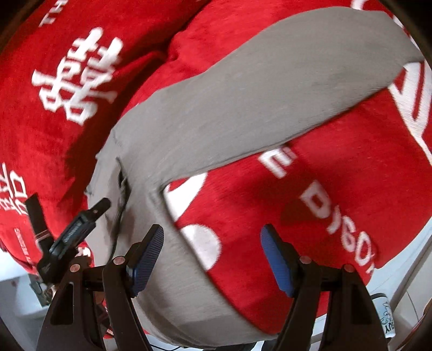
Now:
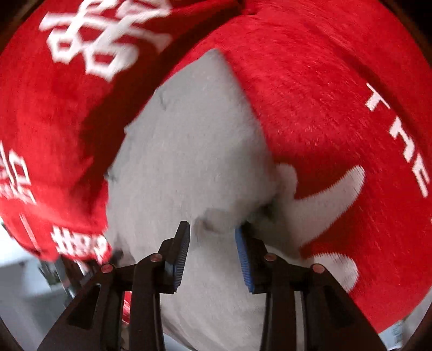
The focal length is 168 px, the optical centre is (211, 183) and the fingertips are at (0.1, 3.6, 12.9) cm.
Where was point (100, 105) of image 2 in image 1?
[77, 141]
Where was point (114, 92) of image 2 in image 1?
[85, 133]
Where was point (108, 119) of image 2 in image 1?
[83, 151]
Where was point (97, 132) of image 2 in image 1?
[77, 160]
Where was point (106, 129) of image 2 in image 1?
[83, 157]
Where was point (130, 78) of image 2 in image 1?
[94, 123]
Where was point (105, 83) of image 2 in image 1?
[79, 127]
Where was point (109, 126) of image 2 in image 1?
[84, 155]
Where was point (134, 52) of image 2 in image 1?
[94, 106]
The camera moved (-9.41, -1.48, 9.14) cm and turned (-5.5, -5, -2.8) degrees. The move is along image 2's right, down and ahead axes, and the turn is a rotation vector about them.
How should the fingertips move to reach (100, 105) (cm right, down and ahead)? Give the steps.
Same point in image 1: (77, 141)
Lens distortion: too large to triangulate
Depth ≈ 18.4 cm
Right of the camera ≈ -16.2 cm
Down from the camera ≈ -11.4 cm
Offset = (right, down, depth) - fingertips = (-16.2, -11.4, 18.4) - (0.1, 3.6, 12.9) = (-16.3, -15.0, 5.5) cm
Between the fingers? no
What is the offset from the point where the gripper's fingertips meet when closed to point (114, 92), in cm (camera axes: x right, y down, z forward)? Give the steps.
Same point in image 1: (85, 133)
Lens distortion: significant, but it mostly cancels in the depth
Without the rotation = (85, 133) rotated by (5.5, 5, 2.8) degrees = (106, 113)
Parallax in y = 113 - 92 = 21 px
Pixels from centre = 113 - 183 = -70 px
Depth = (focal length × move down - pixels from centre × move ahead) / parallax = (168 × (-1.48) - (-70) × 9.14) / 21 = (-248.64 - (-639.8)) / 21 = 391.16 / 21 = 18.6 cm
Right of the camera ≈ -14.1 cm
Down from the camera ≈ -13.2 cm
Offset = (right, down, depth) - fingertips = (-14.1, -13.2, 18.6) - (0.1, 3.6, 12.9) = (-14.2, -16.8, 5.7) cm
Between the fingers? no
